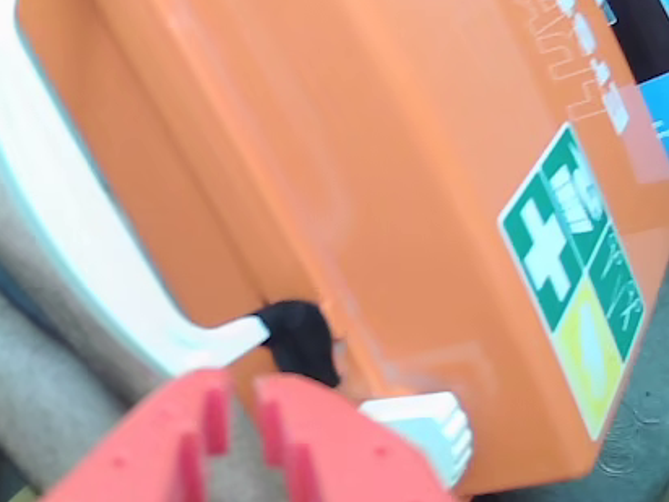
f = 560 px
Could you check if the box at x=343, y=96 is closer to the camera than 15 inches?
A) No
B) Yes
B)

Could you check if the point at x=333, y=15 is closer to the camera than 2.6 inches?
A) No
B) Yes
A)

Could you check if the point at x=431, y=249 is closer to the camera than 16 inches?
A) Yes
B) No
A)

